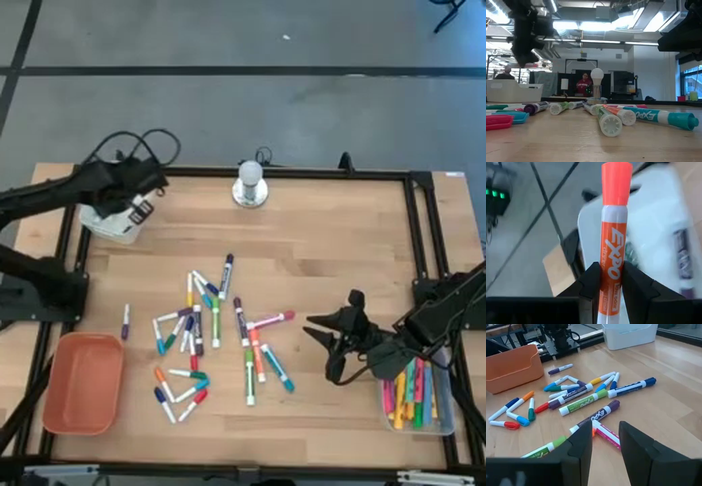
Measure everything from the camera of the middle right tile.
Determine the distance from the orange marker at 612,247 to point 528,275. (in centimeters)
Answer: Roughly 237.0 cm
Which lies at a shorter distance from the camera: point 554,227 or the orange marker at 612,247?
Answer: The orange marker at 612,247
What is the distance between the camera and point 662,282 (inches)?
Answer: Roughly 8.8 in
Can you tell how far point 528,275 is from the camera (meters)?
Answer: Roughly 2.179 m
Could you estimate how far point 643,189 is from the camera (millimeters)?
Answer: Roughly 202 mm
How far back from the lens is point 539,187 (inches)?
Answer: Roughly 86.5 in
